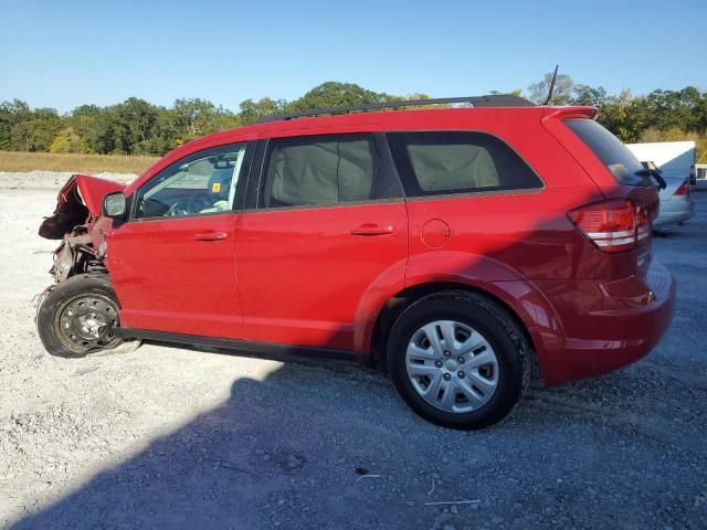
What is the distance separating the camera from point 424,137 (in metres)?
3.29

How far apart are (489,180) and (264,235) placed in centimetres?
149

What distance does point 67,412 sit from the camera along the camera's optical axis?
142 inches

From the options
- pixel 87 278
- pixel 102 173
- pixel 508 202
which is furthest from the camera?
pixel 102 173

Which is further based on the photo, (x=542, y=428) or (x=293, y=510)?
(x=542, y=428)

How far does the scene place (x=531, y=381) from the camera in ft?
12.3

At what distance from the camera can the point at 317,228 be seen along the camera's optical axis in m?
3.39

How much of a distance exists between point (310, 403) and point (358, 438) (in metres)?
0.57

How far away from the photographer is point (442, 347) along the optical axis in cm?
316

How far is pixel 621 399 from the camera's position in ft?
11.5

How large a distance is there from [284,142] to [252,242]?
2.39 ft

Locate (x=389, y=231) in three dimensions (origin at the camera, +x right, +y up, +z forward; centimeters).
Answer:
(22, 20, 320)

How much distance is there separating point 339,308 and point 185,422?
123 centimetres

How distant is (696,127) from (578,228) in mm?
44858

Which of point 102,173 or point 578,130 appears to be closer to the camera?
point 578,130

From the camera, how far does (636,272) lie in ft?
9.67

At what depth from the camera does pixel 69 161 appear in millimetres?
47000

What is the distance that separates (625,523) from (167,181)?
3.63 metres

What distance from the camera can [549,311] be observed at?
115 inches

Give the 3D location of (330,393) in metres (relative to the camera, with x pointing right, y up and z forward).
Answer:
(-0.16, -0.91, 3.77)

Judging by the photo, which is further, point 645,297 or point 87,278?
point 87,278

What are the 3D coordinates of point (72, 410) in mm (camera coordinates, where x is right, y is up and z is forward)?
(-1924, -994, 3646)

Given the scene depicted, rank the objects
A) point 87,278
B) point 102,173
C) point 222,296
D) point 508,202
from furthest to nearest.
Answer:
point 102,173 > point 87,278 > point 222,296 > point 508,202
